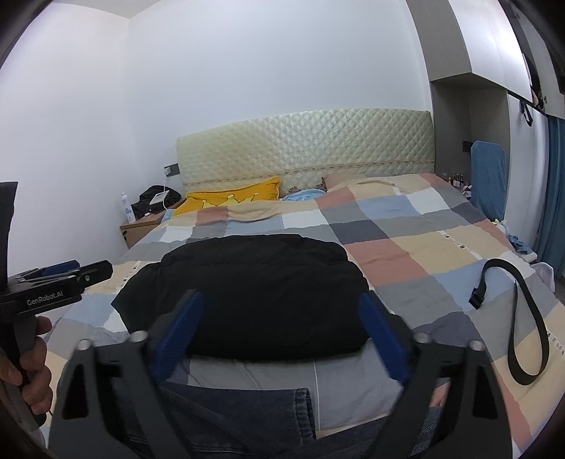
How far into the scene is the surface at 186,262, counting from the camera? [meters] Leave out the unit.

0.457

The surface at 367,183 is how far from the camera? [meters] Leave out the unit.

1.014

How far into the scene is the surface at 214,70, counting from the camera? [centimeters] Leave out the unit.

112.4

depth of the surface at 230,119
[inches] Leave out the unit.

50.1

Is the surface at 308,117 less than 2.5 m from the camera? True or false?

true

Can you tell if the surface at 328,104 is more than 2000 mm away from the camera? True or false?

false

